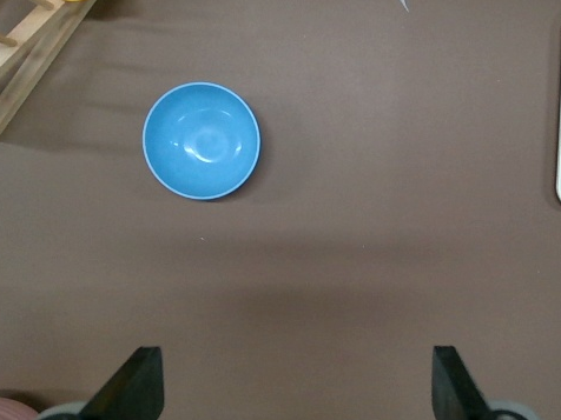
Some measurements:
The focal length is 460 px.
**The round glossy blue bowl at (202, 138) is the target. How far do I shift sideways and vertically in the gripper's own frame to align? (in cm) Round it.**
15 centimeters to the left, then 8 centimeters up

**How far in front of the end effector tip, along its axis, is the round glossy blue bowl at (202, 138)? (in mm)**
About 405 millimeters

